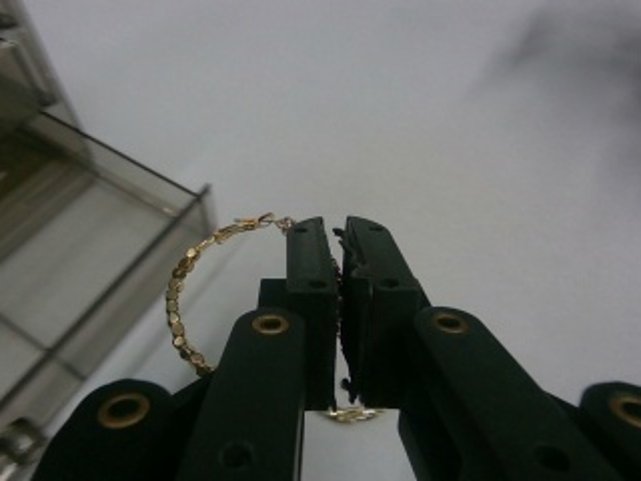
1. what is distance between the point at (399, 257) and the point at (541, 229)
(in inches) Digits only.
5.6
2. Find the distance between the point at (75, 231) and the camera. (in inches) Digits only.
7.2
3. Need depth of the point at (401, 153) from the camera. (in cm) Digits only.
22.7
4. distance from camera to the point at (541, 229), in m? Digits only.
0.204
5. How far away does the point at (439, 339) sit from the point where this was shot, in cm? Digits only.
7.1
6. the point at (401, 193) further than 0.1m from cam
Yes.
